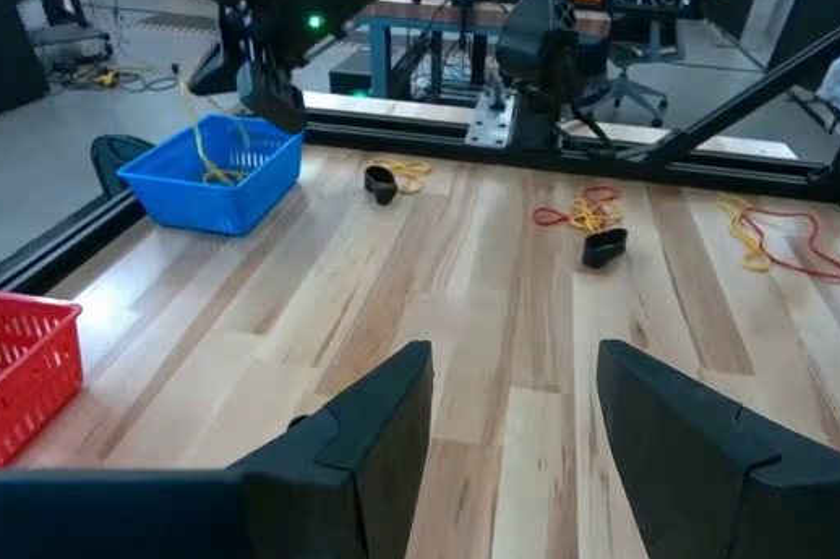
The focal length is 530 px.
The red basket at pixel (13, 329) stays put; if you carried the blue basket at pixel (190, 204) there, would you move it right or left across the image?
A: left
B: right
A
In this photo, which way must the blue basket at pixel (190, 204) travel vertically to reach the red basket at pixel (13, 329): up or down?
A: up
B: down
B
Does a 0.41m forward stroke of the gripper leave the fingertips short of the red basket at pixel (13, 329)?
A: No
B: Yes
A
After the gripper moves 0.2m in its pointing direction, are the fingertips beyond the point level with the blue basket at pixel (190, 204)?
A: No
B: Yes
A
